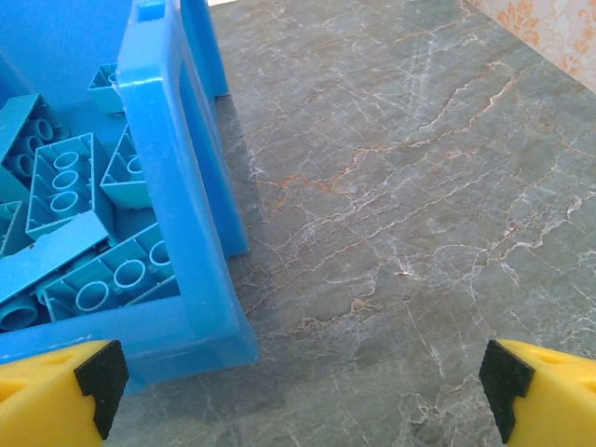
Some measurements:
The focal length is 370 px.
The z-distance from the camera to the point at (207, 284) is 3.3 inches.
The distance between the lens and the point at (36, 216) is 6.7 inches.
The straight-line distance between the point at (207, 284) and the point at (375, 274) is 4.0 inches.
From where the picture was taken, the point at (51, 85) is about 9.7 inches away.
